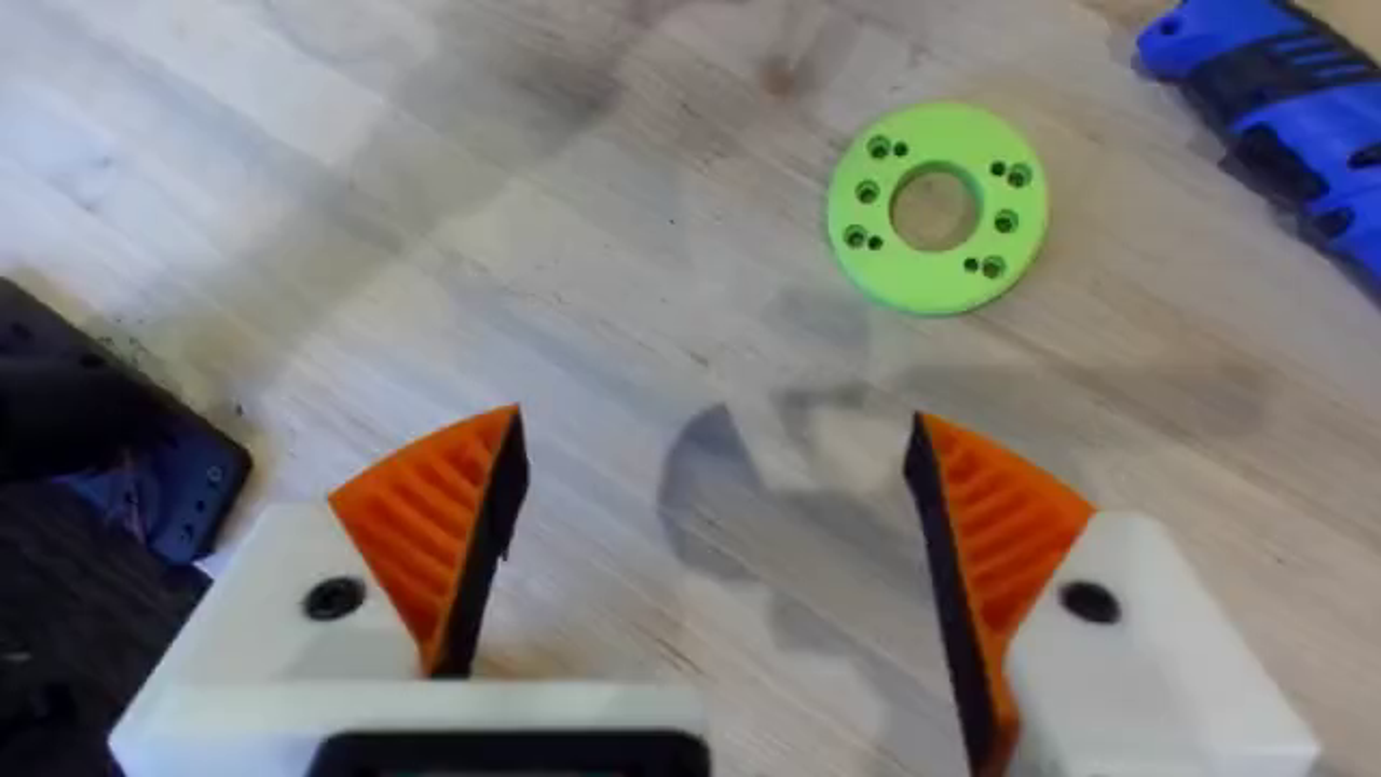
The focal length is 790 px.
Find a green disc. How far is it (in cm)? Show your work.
Location: (937, 208)
Endpoints: (827, 209), (1047, 209)
Apparent size = 1047 - 827 = 220 px
Real size ≈ 8.9 cm
Distance from the camera = focal length · real size / apparent size = 790 · 8.9 / 220 = 32.0 cm
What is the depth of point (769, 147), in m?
0.361
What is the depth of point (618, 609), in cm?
38.2
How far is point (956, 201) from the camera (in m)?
0.343
